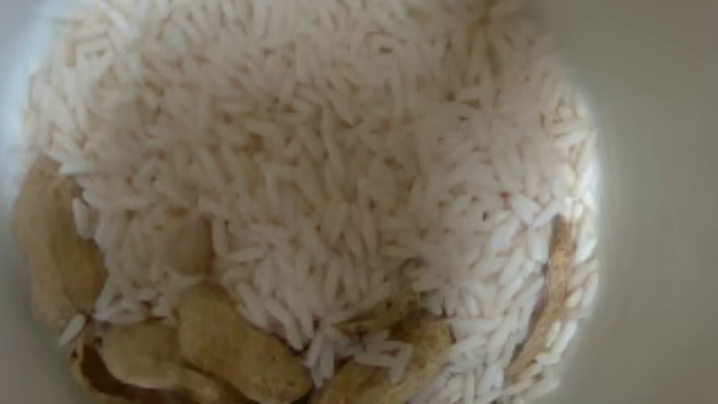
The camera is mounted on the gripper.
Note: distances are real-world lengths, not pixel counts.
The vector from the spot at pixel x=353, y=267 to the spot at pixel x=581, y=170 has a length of 3.6 centimetres.
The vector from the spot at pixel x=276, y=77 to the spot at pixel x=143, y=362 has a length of 4.9 centimetres.
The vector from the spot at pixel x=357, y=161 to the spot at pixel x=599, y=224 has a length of 3.7 centimetres.
